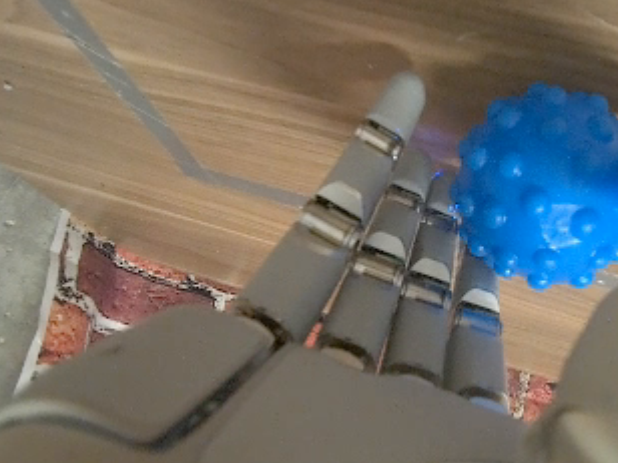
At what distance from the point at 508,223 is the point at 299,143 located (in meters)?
0.14

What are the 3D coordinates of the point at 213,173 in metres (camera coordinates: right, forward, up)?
(-0.053, 0.315, 0.032)

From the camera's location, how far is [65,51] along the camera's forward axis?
0.26 metres

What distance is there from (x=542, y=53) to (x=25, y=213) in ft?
1.62

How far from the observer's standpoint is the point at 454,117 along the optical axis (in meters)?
0.17

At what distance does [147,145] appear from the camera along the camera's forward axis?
0.32m

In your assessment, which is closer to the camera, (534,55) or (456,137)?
(534,55)

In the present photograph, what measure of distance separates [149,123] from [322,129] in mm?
115

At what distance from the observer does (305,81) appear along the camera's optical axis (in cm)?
19.6

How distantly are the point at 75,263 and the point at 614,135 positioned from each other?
1.754 ft

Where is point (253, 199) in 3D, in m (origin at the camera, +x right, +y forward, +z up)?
(-0.031, 0.323, 0.018)

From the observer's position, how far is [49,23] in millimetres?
246

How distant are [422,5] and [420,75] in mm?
27

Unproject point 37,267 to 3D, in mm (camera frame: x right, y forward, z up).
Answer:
(-243, 524, -36)

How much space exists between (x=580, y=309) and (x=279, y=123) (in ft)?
0.70

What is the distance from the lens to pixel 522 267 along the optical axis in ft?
0.39

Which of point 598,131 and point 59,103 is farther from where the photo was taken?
point 59,103

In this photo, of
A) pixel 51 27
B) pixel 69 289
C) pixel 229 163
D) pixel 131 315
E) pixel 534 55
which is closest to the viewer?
pixel 534 55

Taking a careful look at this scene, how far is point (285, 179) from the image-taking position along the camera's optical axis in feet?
0.91

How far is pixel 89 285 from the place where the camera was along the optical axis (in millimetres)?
556

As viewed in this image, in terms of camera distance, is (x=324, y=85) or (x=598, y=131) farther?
(x=324, y=85)

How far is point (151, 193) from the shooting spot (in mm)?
393

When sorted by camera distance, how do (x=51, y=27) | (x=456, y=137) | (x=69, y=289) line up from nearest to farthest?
1. (x=456, y=137)
2. (x=51, y=27)
3. (x=69, y=289)
